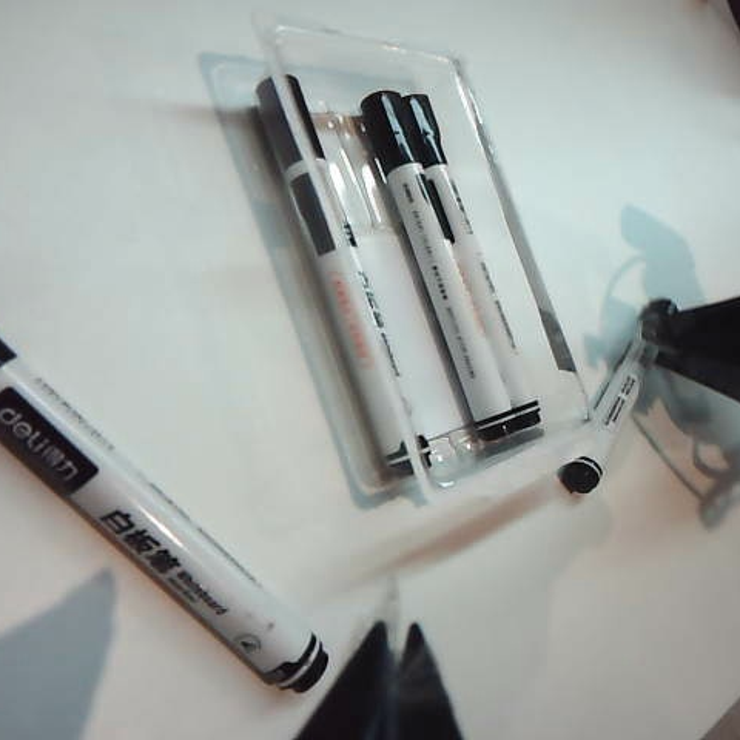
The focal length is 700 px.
can u tell if the marker @ (14, 404) is left or right of gripper
left

how far do I still have to push forward to be even with the marker @ (14, 404)
[metres] Number only.
0.072

